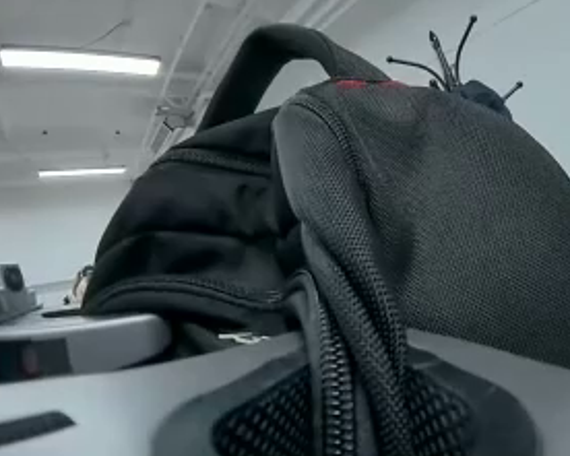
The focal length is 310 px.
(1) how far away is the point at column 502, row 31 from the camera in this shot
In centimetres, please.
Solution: Roughly 122 cm from the viewpoint.
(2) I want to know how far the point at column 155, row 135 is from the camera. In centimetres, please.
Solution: About 385 cm.
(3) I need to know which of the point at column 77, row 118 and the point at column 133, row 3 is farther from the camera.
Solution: My answer is the point at column 77, row 118.
